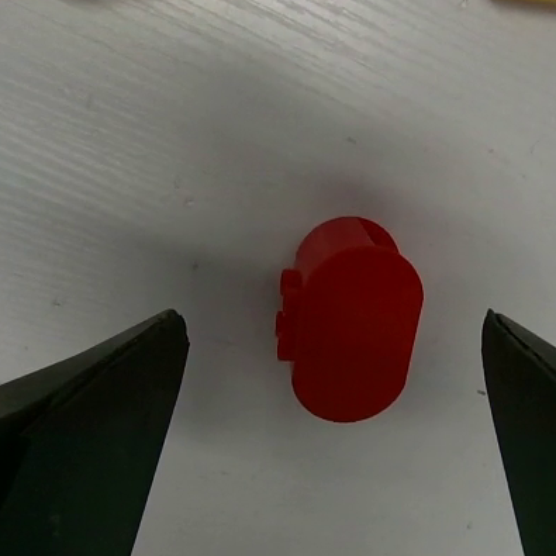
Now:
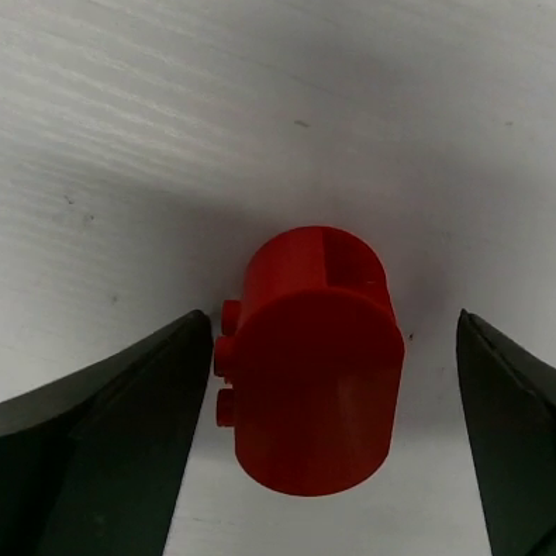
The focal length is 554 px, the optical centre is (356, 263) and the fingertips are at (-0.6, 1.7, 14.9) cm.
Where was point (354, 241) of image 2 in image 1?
[379, 229]
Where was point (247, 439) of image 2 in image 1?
[302, 371]
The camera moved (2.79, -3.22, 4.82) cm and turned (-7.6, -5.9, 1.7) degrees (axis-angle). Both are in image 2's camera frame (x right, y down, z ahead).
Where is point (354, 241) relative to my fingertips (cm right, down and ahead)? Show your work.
Same point in image 1: (379, 229)
Lens distortion: small
Without the rotation = (379, 229) rotated by (7.6, 5.9, -1.7) degrees = (435, 152)
Parallax in y = 152 − 241 = -89 px
Pixels from centre = 152 − 263 = -111 px
Depth = (focal length × move down − pixels from centre × move ahead) / parallax = (554 × (-3.22) − (-111) × 4.82) / (-89) = (-1783.88 − (-535.02)) / (-89) = -1248.86 / (-89) = 14.0 cm
Right of the camera = (x − centre x) × depth / focal length = (354 − 356) × 14.0 / 554 = -0.1 cm
Down from the camera = (y − centre y) × depth / focal length = (241 − 263) × 14.0 / 554 = -0.6 cm
From the fingertips = (right, down, depth) − fingertips = (-0.1, -0.6, 14.0) − (-0.6, 1.7, 14.9) = (0.5, -2.3, -0.9) cm
Between the fingers? no
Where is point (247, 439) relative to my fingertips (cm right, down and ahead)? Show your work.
Same point in image 1: (302, 371)
Lens distortion: small
Without the rotation = (302, 371) rotated by (7.6, 5.9, -1.7) degrees = (362, 297)
Parallax in y = 297 − 439 = -142 px
Pixels from centre = 297 − 263 = 34 px
Depth = (focal length × move down − pixels from centre × move ahead) / parallax = (554 × (-3.22) − 34 × 4.82) / (-142) = (-1783.88 − 163.88) / (-142) = -1947.76 / (-142) = 13.7 cm
Right of the camera = (x − centre x) × depth / focal length = (247 − 356) × 13.7 / 554 = -2.7 cm
Down from the camera = (y − centre y) × depth / focal length = (439 − 263) × 13.7 / 554 = 4.4 cm
From the fingertips = (right, down, depth) − fingertips = (-2.7, 4.4, 13.7) − (-0.6, 1.7, 14.9) = (-2.1, 2.7, -1.2) cm
Between the fingers? maybe
